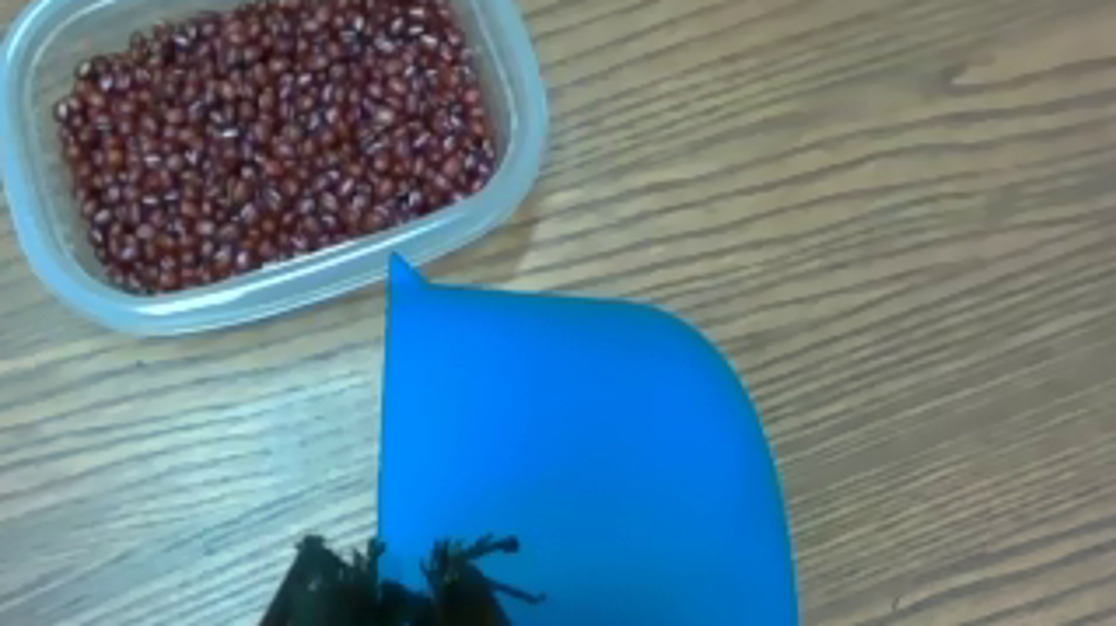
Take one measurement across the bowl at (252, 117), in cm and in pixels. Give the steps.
Real span ≈ 16.0 cm
Edges: (8, 191), (527, 36)
Span in the image = √((527 - 8)² + (191 - 36)²) = 542 px
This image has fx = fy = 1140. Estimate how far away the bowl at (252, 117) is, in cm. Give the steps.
Depth = focal length · real span / span in the image = 1140 · 16.0 / 542 = 33.7 cm
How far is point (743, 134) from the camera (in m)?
0.418
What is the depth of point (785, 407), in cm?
39.1
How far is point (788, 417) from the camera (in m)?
0.390
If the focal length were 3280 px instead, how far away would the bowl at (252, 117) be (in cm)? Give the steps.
Depth = focal length · real span / span in the image = 3280 · 16.0 / 542 = 96.8 cm
